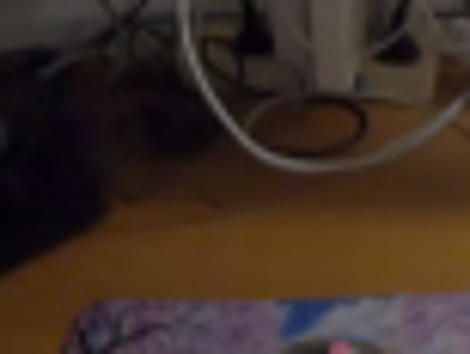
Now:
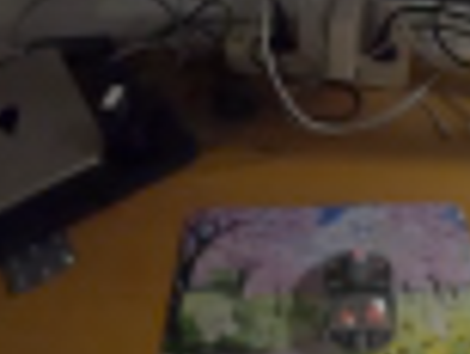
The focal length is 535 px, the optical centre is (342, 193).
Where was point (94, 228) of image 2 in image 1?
out of view
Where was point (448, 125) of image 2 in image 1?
out of view
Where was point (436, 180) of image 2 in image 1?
out of view
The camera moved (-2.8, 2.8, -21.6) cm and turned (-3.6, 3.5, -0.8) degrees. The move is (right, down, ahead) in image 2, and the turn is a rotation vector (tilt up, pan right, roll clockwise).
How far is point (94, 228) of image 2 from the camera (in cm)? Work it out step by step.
Same point in image 1: out of view, so can't triangulate
Depth ≈ 48.1 cm
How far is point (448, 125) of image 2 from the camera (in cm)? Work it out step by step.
Same point in image 1: out of view, so can't triangulate
Depth ≈ 61.3 cm
